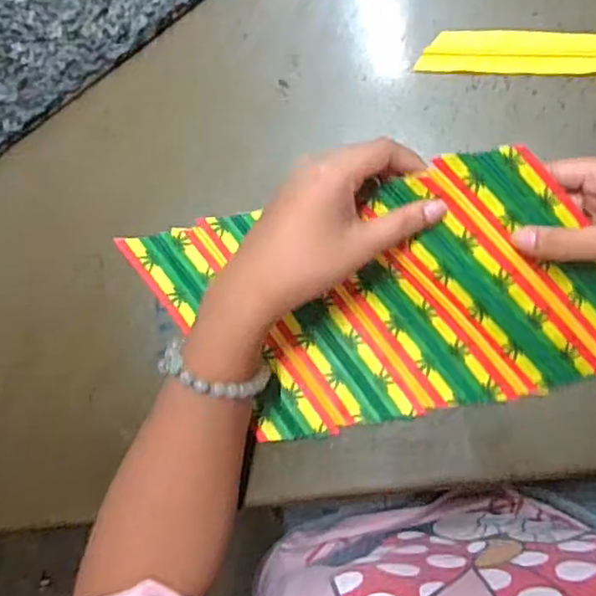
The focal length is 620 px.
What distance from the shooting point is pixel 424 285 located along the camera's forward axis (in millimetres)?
391

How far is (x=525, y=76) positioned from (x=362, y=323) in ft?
0.685

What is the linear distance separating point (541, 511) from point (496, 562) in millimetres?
149

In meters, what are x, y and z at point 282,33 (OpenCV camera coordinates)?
(-0.009, -0.192, 0.455)

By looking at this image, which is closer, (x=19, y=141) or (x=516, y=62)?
(x=516, y=62)

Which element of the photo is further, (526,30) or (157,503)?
(526,30)

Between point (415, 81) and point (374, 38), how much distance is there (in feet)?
0.143

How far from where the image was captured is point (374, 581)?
315mm

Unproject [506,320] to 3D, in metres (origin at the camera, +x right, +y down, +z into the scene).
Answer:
(0.133, 0.014, 0.377)

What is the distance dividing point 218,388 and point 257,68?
0.241m

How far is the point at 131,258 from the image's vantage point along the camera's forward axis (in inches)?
17.80

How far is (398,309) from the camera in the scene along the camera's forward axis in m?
0.405

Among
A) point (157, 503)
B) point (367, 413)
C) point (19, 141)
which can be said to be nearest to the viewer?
point (157, 503)

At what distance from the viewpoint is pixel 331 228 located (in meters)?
0.337

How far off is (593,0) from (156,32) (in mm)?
320

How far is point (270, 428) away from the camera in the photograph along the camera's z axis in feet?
1.367

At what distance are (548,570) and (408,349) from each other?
0.154 meters

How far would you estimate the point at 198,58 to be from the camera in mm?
467

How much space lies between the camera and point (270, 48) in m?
0.457

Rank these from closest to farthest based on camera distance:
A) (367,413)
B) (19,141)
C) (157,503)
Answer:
(157,503)
(367,413)
(19,141)

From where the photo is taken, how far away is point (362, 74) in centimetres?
43.3

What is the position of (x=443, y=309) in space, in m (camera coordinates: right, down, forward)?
(0.095, 0.007, 0.392)
